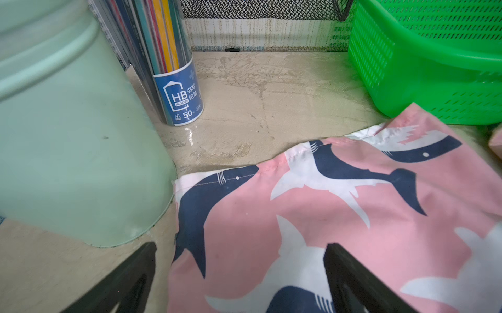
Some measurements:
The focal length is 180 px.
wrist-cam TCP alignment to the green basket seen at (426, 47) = right 0.156 m, up 0.096 m
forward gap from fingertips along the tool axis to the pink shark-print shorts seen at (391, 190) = 0.078 m
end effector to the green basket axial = 0.111 m
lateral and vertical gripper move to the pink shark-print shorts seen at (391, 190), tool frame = right 0.146 m, down 0.023 m
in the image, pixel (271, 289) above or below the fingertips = below
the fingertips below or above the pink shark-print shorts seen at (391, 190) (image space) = below
